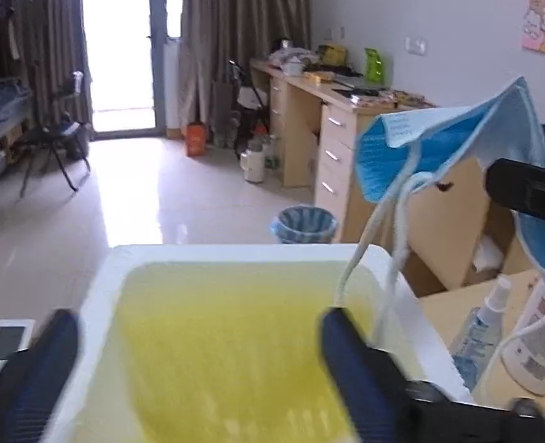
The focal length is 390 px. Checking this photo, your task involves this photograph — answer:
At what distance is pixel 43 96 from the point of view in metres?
2.828

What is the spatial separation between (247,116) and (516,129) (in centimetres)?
288.5

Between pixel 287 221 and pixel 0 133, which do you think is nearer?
pixel 287 221

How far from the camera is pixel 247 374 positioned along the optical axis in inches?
9.29

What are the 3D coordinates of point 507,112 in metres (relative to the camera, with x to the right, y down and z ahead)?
(0.098, -0.042, 0.134)

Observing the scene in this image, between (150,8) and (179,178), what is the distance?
1.673 meters

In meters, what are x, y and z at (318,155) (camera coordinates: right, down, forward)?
(0.305, -0.423, 2.530)

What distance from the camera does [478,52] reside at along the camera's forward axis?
4.700 ft

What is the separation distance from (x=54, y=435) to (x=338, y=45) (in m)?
3.031

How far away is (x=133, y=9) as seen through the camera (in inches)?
115.90

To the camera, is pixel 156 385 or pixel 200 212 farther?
pixel 200 212

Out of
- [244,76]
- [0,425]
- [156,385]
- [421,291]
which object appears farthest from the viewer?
[244,76]

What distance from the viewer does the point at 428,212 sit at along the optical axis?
1.080 metres

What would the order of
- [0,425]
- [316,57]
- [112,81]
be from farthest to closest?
[112,81]
[316,57]
[0,425]

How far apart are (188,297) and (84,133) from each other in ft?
9.967

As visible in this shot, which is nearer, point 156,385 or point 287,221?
point 156,385

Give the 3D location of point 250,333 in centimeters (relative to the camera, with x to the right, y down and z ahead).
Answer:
(-1.2, 6.8, 23.3)

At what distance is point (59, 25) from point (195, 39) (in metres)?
1.202

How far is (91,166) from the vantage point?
2.758 meters

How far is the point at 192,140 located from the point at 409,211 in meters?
2.207

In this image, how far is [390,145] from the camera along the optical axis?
11.2 cm

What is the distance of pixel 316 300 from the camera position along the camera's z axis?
235mm

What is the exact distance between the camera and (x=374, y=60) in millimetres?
2198
